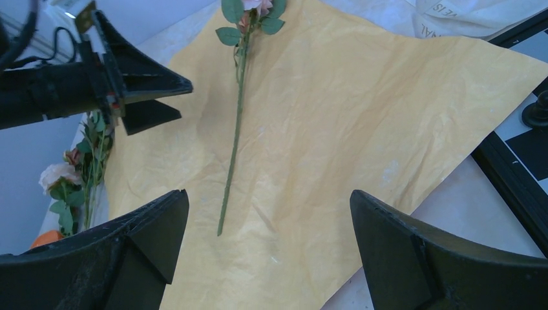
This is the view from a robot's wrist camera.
Input: Seen from the camera, to align the gripper with the black pawn located at <533, 117>, should I move the black pawn located at <533, 117> right or left?
Output: left
Input: To keep the part of the paper located at <375, 103> in view, which half of the photo should you cover, the left or right?
Output: left
